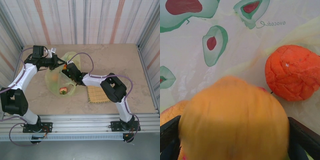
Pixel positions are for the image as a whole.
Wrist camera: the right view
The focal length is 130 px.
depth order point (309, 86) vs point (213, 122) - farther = Point (309, 86)
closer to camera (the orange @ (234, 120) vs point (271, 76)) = The orange @ (234, 120)
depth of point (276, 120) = 8.0cm
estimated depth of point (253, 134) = 7.1cm
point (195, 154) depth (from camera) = 7.0cm
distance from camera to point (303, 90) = 14.0cm
